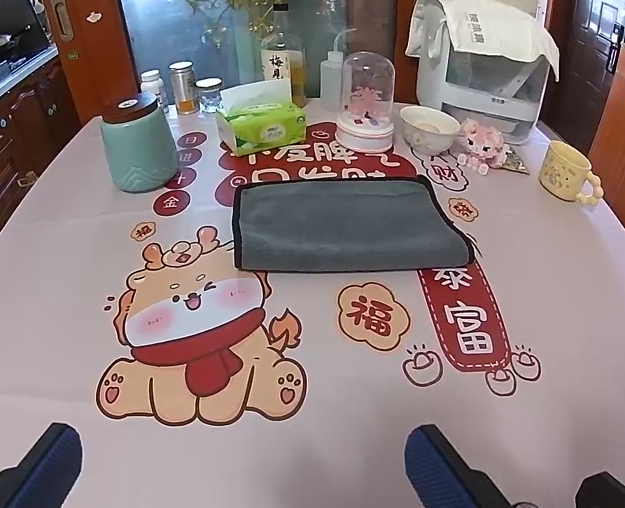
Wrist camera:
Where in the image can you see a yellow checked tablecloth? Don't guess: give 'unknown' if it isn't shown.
unknown
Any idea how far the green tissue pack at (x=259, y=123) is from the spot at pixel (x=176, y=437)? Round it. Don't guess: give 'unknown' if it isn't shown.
Close to 50 cm.
